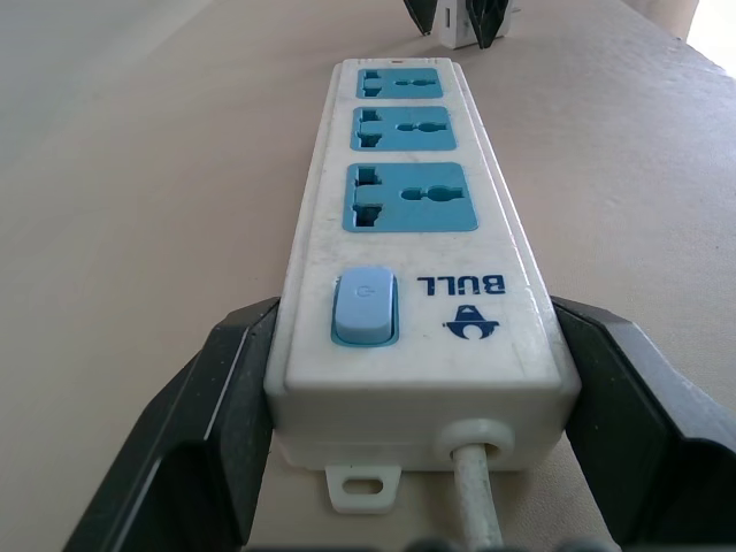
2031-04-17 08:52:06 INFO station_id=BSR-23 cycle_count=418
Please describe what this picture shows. A white BULL power strip with blue socket panels and a light blue switch lies on a pale surface between two black gripper fingers, with part of another white object and dark gripper-like tips visible at the top.
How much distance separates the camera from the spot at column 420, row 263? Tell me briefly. It's 10.0 centimeters away.
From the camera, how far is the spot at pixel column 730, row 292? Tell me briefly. Somewhere near 12.8 centimeters.
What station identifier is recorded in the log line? The recorded station identifier is BSR-23.
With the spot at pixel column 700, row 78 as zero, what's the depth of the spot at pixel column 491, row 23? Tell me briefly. That's about 5.0 centimeters.
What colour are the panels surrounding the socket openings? Teal blue
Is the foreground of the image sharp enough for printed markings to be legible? Yes, the foreground is reasonably sharp and the printed markings are legible.
